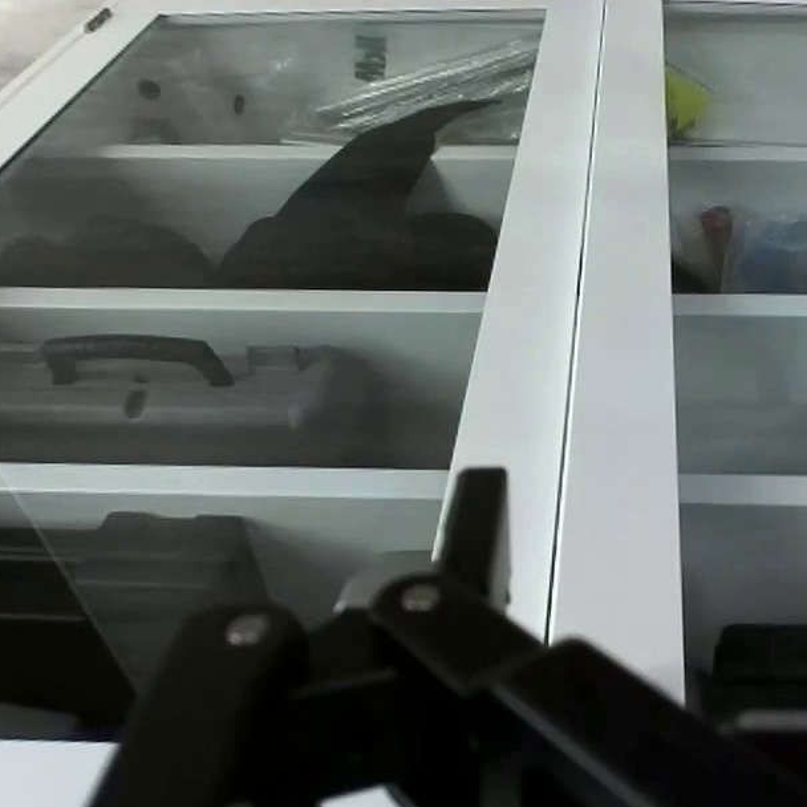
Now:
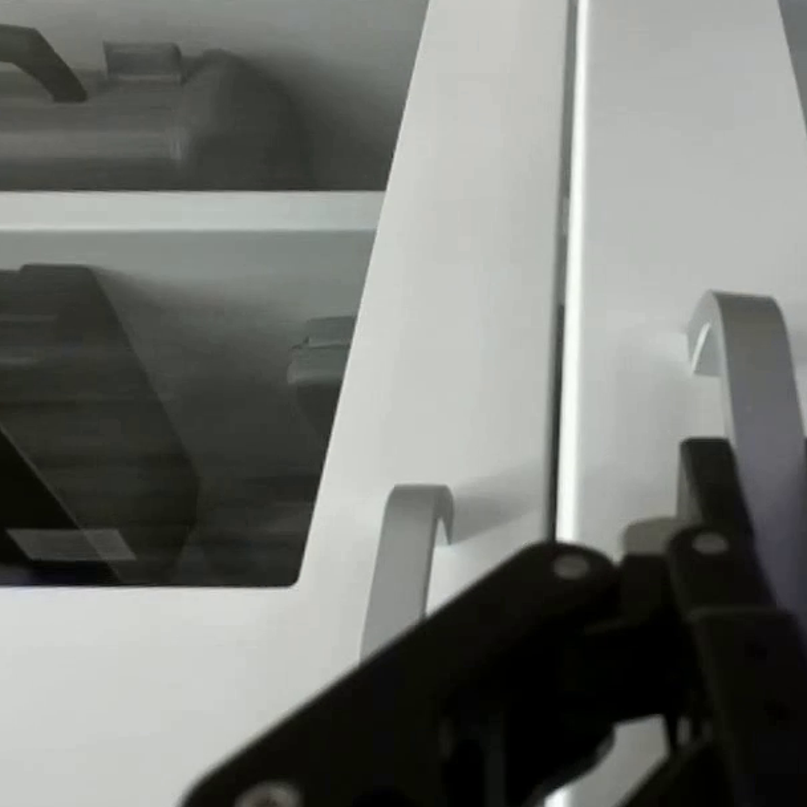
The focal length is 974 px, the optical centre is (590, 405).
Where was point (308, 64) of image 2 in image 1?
[387, 354]
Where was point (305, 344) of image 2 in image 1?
[382, 572]
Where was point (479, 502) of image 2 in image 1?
hidden
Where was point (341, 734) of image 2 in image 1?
on the gripper
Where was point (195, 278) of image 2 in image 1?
[311, 525]
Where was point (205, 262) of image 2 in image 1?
[319, 516]
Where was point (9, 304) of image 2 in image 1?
[188, 544]
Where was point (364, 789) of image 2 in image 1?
on the gripper
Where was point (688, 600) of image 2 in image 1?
on the gripper
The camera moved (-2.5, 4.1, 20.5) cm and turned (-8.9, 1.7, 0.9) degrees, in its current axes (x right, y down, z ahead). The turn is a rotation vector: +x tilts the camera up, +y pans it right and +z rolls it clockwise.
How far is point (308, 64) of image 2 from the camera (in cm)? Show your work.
Same point in image 1: (387, 354)
Lens distortion: small
With the camera's turn undone = (387, 354) rotated by (8.9, -1.7, -0.9) degrees = (350, 202)
Shift in y = 202 - 64 = 138 px
Pixels from centre = 202 - 405 = -203 px
Depth = (focal length * move down - pixels from centre * move ahead) / shift = (974 * 4.1 - (-203) * 20.5) / 138 = (3993.4 - (-4161.5)) / 138 = 8154.9 / 138 = 59.1 cm
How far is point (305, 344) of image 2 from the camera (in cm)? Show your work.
Same point in image 1: (382, 572)
Lens distortion: small
With the camera's turn undone = (382, 572) rotated by (8.9, -1.7, -0.9) degrees = (356, 423)
Shift in y = 423 - 344 = 79 px
Pixels from centre = 423 - 405 = 18 px
Depth = (focal length * move down - pixels from centre * move ahead) / shift = (974 * 4.1 - 18 * 20.5) / 79 = (3993.4 - 369) / 79 = 3624.4 / 79 = 45.9 cm
